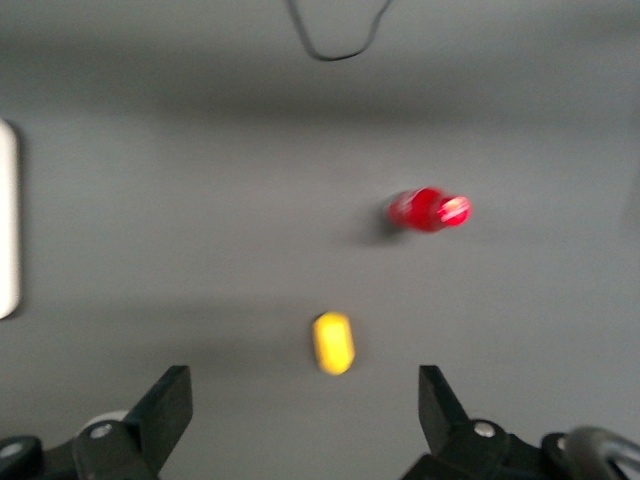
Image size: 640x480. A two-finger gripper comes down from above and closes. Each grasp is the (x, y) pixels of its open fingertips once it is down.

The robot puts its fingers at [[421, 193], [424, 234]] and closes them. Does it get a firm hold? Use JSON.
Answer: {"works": false, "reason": "slips"}

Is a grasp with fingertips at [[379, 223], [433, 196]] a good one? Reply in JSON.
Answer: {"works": false, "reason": "finger_hits_object"}

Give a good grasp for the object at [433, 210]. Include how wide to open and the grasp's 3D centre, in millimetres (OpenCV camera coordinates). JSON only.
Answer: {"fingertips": [[434, 185], [434, 240]], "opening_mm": 56, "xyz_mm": [112, -28, 393]}

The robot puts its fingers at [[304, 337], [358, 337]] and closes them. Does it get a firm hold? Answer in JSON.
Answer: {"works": true}

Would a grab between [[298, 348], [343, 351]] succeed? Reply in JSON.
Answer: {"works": false, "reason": "finger_hits_object"}

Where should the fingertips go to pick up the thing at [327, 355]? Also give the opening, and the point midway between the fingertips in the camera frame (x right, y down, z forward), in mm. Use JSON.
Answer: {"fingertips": [[309, 344], [354, 335]], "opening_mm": 63, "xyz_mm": [11, 137, 534]}

